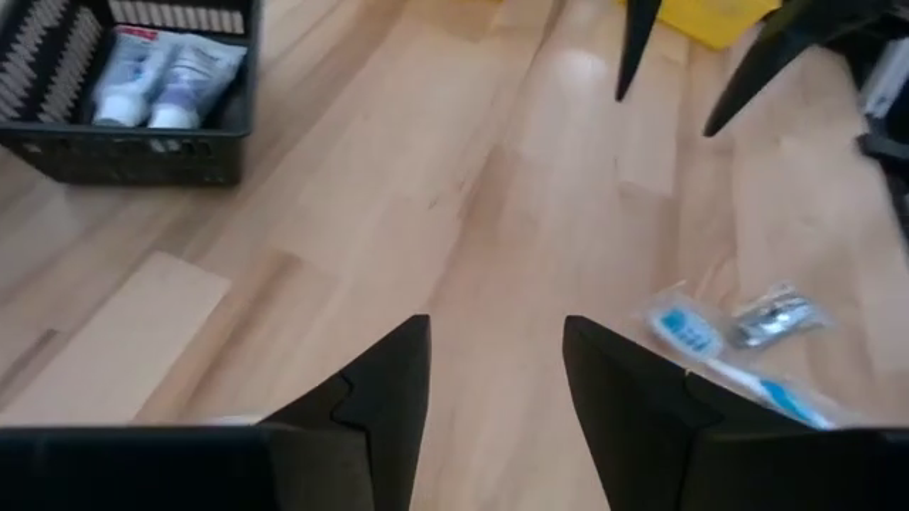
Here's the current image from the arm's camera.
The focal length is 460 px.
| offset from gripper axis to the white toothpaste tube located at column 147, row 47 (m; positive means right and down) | [-0.199, -0.082] |
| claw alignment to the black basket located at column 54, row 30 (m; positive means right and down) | [-0.226, -0.087] |
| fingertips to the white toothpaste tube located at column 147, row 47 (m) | 0.298 |
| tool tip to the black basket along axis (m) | 0.173 |
